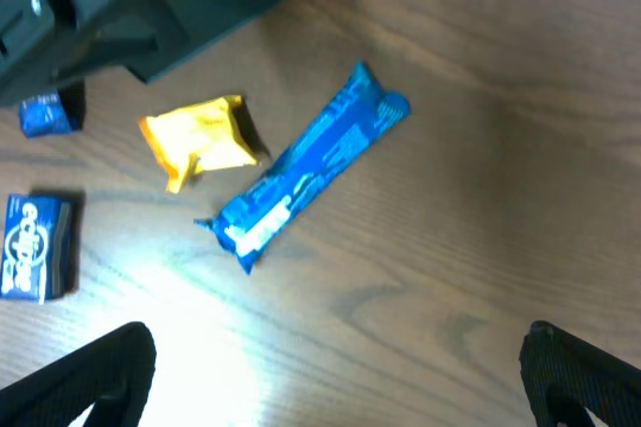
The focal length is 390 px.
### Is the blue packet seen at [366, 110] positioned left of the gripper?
no

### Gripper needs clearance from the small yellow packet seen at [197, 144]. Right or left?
right

